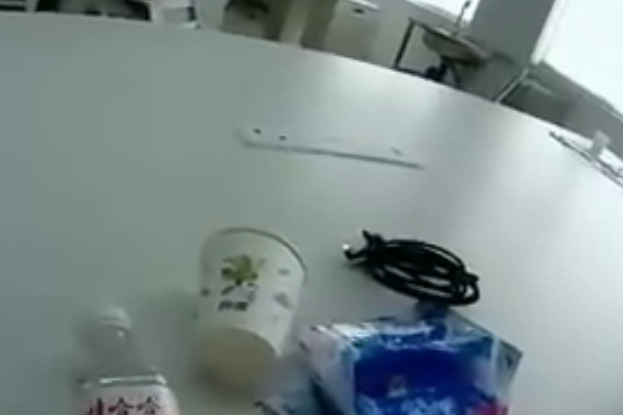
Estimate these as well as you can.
Q: To make the blue plastic packet @ (x=421, y=386) bump the paper cup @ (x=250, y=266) by a sideways shove, should the shove go leftward or rightward, as the camera sees it?
A: Leftward
Q: Would it be false to say the blue plastic packet @ (x=421, y=386) is to the right of the paper cup from the camera's view?
A: No
